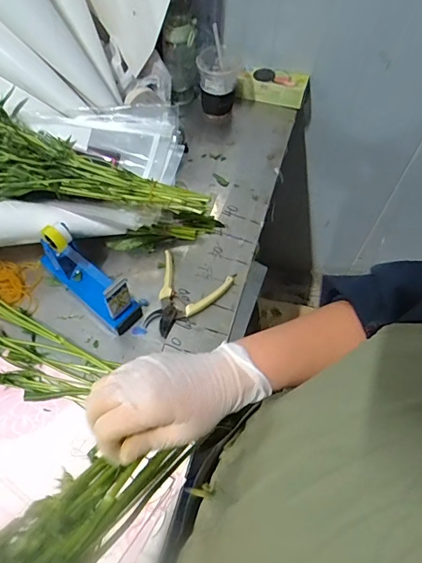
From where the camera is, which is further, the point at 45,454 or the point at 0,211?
the point at 0,211

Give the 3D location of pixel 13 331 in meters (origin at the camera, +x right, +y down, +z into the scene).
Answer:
(-0.334, 0.085, 0.687)

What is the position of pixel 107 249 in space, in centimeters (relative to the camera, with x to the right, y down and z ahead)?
(-19.1, -5.9, 76.6)

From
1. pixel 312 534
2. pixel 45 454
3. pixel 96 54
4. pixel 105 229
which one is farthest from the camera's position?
pixel 96 54

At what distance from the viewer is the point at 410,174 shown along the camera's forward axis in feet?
3.11

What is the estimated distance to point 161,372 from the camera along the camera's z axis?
12.86 inches

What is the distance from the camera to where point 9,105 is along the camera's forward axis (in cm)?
77.3

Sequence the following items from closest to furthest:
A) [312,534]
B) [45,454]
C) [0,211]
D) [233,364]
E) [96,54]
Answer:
1. [312,534]
2. [233,364]
3. [45,454]
4. [0,211]
5. [96,54]

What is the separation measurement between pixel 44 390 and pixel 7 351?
9.6cm

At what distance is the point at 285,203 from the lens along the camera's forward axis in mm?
1139

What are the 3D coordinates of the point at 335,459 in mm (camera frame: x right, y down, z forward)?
(66, 95, 226)

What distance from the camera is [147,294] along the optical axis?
73.0 centimetres

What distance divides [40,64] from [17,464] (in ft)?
2.25

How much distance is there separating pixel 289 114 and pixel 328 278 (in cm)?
53.3

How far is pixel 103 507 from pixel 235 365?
0.15m

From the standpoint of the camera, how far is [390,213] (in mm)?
1059

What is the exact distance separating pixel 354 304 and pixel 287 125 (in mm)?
560

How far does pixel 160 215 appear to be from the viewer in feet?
2.40

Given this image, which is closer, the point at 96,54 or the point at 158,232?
the point at 158,232

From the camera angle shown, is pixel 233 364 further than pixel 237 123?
No

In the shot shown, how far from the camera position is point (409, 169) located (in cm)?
93.5

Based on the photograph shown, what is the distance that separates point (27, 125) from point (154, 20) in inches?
11.77

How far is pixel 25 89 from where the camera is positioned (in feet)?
2.57
